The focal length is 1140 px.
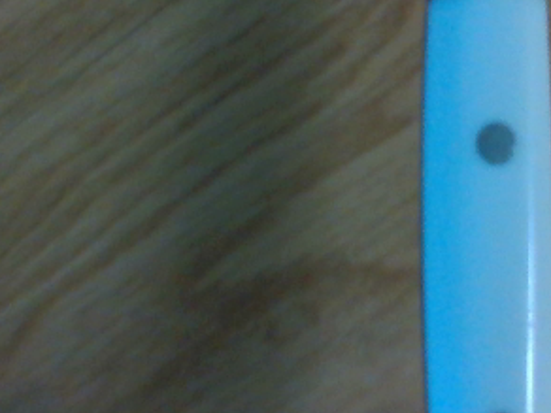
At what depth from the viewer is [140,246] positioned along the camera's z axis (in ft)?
0.58

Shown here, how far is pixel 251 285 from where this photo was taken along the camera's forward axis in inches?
6.93

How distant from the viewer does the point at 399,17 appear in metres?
0.18

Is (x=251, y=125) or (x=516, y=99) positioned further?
(x=251, y=125)

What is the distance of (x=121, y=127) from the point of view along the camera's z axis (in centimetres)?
17.7

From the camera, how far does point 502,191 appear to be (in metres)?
0.12

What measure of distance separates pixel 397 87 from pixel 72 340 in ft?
0.21

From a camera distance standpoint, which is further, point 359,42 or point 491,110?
point 359,42

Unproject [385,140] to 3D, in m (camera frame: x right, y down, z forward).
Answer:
(0.017, -0.010, 0.178)

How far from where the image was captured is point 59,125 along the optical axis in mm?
177

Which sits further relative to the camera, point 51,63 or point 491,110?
point 51,63

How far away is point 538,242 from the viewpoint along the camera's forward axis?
0.401 feet

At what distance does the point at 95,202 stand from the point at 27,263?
0.01 metres

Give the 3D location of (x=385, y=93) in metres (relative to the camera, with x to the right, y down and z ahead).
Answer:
(0.017, -0.018, 0.179)

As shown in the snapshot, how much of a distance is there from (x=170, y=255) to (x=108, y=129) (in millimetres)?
22

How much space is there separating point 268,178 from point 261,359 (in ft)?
0.09

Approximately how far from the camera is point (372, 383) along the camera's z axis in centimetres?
17.6

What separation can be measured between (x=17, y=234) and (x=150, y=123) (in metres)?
0.03

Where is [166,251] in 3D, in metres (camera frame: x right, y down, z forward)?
(-0.017, 0.007, 0.176)

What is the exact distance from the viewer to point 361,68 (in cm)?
17.9
